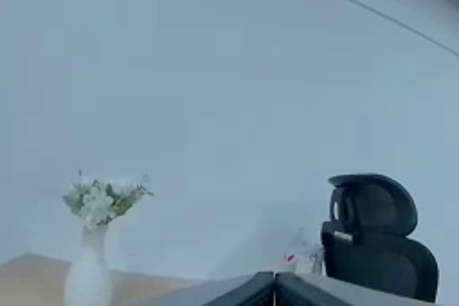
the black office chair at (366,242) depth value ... 665 millimeters
